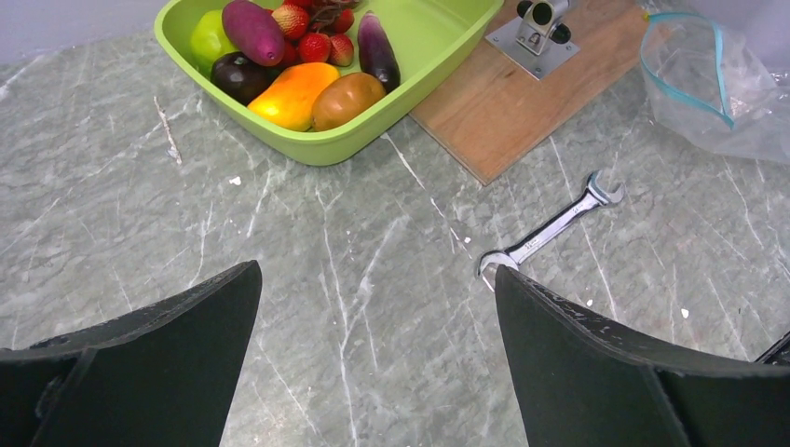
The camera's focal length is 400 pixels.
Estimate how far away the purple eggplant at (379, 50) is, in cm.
45.7
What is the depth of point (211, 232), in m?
0.409
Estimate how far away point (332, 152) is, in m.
0.395
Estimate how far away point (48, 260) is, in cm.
38.0
